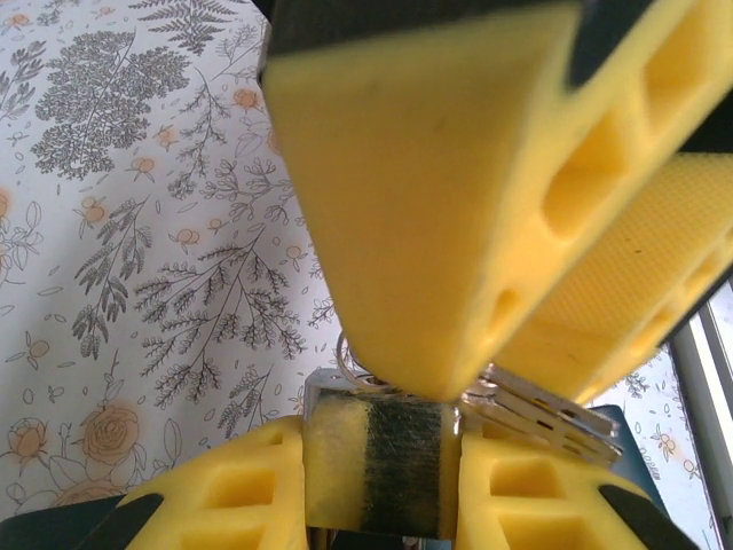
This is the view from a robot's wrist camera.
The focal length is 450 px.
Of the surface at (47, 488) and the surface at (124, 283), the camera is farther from the surface at (124, 283).
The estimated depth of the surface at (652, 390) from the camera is 10.3 in.
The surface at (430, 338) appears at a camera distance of 1.9 in.
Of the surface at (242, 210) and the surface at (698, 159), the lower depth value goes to the surface at (698, 159).
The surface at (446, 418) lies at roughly 3.1 in from the camera.
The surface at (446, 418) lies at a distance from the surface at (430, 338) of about 1.4 in.
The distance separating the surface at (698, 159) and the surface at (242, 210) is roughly 10.4 in.
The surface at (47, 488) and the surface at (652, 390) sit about 12.8 in from each other.
